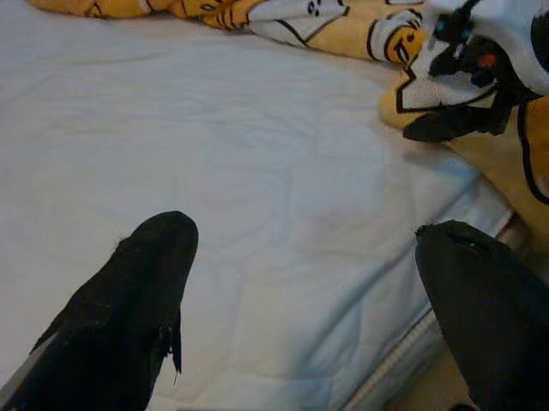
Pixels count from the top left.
<question>I'd like to know the distance between the point at column 262, row 209 and the point at column 280, row 157.
1: 15cm
2: 10cm
3: 22cm
4: 7cm</question>
<answer>4</answer>
<question>The point at column 262, row 209 or the point at column 281, row 70: which one is farther away from the camera?
1: the point at column 262, row 209
2: the point at column 281, row 70</question>
<answer>2</answer>
<question>What's the z-distance of the point at column 266, row 396 from the camera?
1: 40cm
2: 25cm
3: 10cm
4: 16cm</question>
<answer>2</answer>
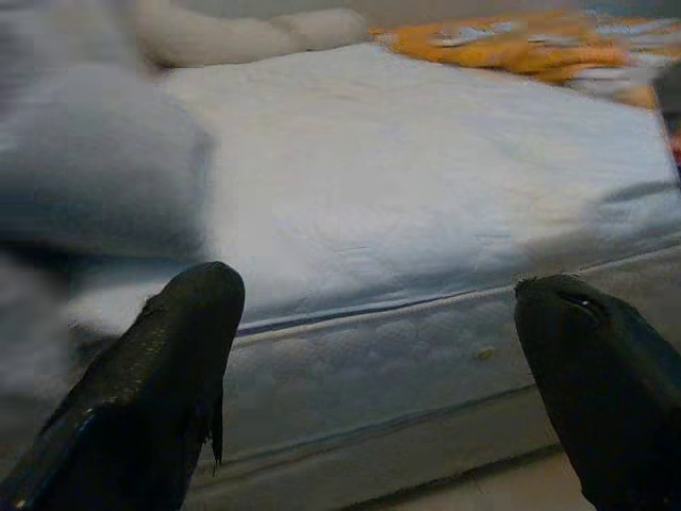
<question>I'd like to know the distance between the point at column 529, row 61 and the point at column 370, row 379.
1: 87cm
2: 40cm</question>
<answer>1</answer>
<question>The point at column 181, row 346 or the point at column 325, row 93: which one is farther away from the camera?
1: the point at column 181, row 346
2: the point at column 325, row 93</question>
<answer>2</answer>
<question>What's the z-distance of the point at column 416, row 423 from the camera?
1: 100cm
2: 72cm</question>
<answer>2</answer>
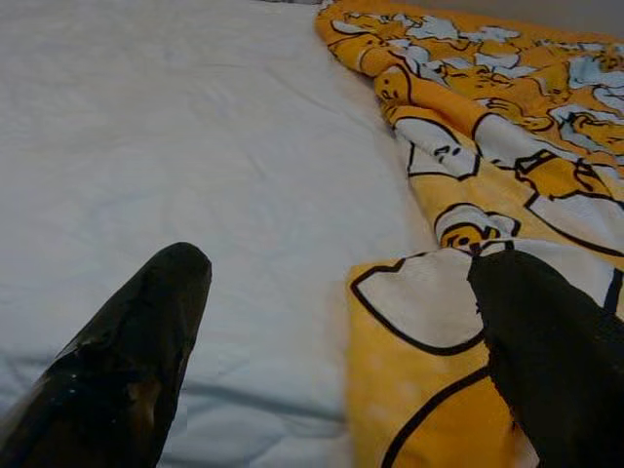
<question>I'd like to know the distance between the point at column 530, row 103 and the point at column 220, row 356.
1: 20cm
2: 124cm
3: 67cm
4: 37cm</question>
<answer>3</answer>
<question>The point at column 530, row 103 or the point at column 220, row 356: which one is farther away from the camera?
1: the point at column 220, row 356
2: the point at column 530, row 103</question>
<answer>2</answer>
<question>What's the z-distance of the point at column 422, row 39 from the camera?
1: 34cm
2: 152cm
3: 56cm
4: 92cm</question>
<answer>4</answer>
